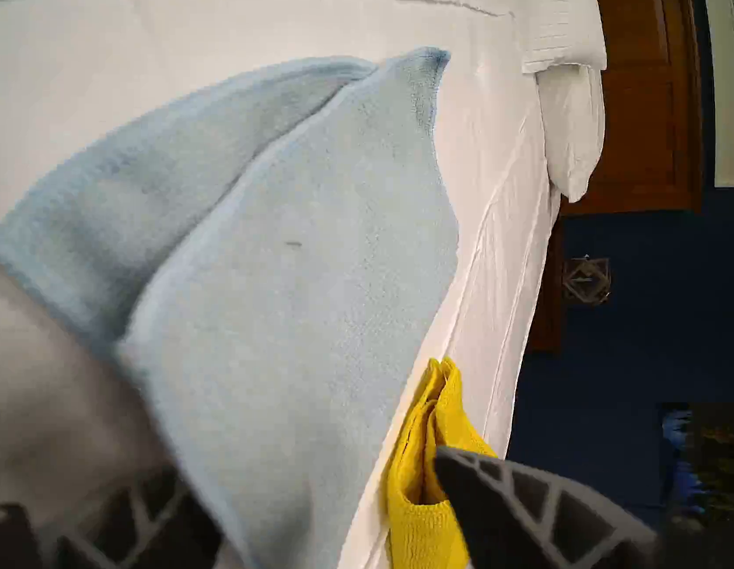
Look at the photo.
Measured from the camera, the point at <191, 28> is 10.9 centimeters away.
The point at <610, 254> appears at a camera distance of 197.0 centimeters.
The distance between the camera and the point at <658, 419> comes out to 147.6 centimeters.
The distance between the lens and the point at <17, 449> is 7.6 centimeters.
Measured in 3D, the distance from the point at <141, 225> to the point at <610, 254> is 222.9 centimeters.
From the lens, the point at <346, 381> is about 15.6 centimeters away.
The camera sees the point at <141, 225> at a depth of 9.2 centimeters.
